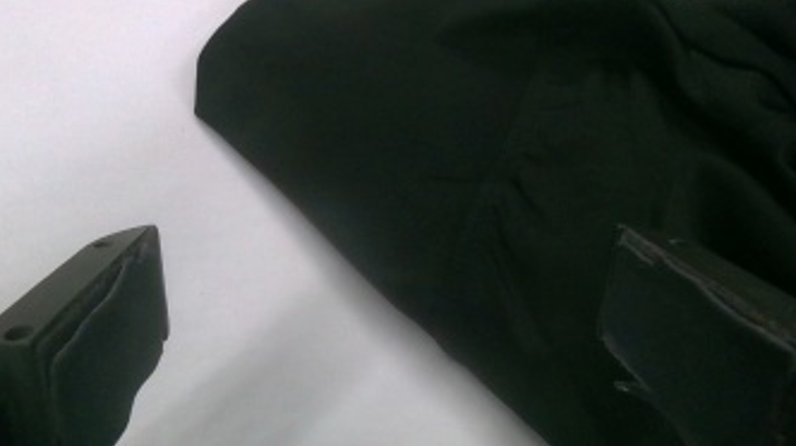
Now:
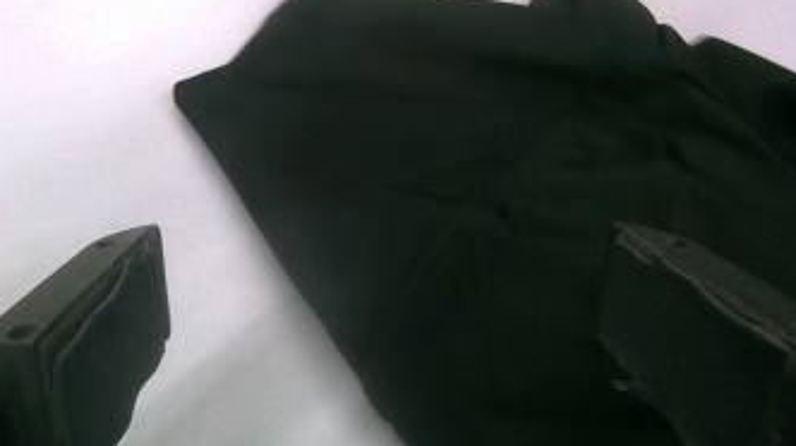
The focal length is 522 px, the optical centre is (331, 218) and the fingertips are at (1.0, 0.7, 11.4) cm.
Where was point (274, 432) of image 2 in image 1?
[336, 387]
